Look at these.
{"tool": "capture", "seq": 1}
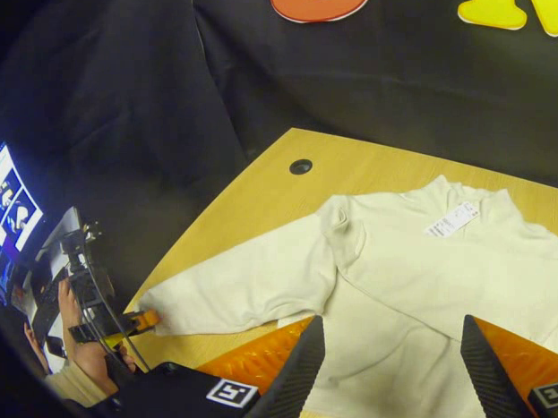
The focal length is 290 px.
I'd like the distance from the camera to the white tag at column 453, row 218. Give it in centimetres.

44.1 cm

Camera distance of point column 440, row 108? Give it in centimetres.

48.7 cm

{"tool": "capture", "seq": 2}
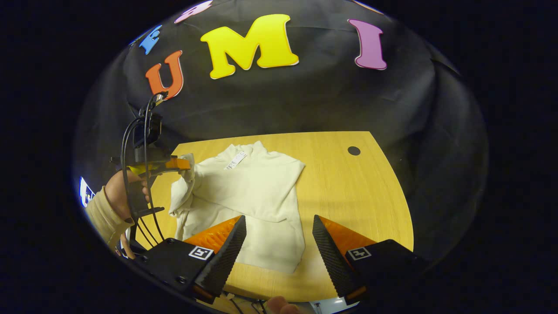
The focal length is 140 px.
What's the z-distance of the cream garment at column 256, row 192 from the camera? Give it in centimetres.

43.9 cm

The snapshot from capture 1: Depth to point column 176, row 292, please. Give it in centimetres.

52.9 cm

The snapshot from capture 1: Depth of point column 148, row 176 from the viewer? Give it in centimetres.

99.7 cm

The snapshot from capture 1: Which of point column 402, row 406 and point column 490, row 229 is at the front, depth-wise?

point column 402, row 406

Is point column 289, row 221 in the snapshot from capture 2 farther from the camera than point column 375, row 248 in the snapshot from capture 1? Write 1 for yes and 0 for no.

0

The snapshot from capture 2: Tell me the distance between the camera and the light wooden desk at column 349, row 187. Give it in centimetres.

41.2 cm

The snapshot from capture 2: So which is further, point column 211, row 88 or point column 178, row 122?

point column 178, row 122

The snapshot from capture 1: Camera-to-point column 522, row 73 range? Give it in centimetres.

31.3 cm

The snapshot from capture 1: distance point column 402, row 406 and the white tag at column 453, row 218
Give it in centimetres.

37.1 cm

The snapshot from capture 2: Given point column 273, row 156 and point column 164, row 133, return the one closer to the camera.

point column 273, row 156

